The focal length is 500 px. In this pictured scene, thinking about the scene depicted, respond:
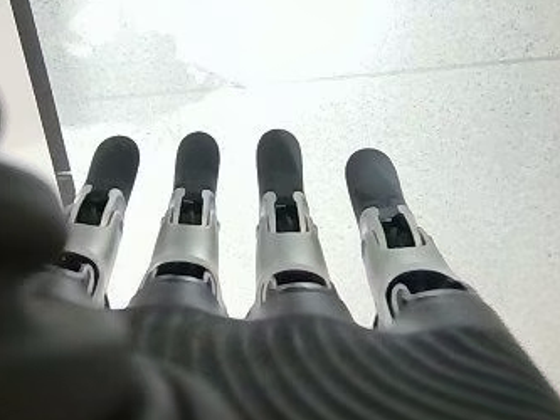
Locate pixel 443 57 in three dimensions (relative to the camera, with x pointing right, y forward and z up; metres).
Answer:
(0.168, 0.542, 0.160)

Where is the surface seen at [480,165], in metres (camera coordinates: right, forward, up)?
(0.222, 0.606, 0.053)

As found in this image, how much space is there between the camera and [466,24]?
1.735ft

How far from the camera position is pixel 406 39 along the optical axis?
1.733ft

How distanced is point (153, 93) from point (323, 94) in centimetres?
18.4

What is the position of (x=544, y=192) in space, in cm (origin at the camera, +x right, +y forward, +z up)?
(29.8, 63.3, 2.4)

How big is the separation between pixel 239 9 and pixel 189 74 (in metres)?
0.085

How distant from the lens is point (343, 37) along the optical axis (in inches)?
20.45

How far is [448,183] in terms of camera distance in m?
0.612

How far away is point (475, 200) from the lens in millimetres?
627

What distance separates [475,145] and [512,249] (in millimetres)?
151

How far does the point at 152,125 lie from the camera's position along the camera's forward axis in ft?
1.749

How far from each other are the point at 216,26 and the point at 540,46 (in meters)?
0.334

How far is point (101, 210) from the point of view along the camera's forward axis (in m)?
0.109

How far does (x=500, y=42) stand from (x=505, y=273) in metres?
0.287

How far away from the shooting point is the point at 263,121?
0.550 meters

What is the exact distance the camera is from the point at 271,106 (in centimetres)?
54.3

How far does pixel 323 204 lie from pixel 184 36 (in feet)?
0.831
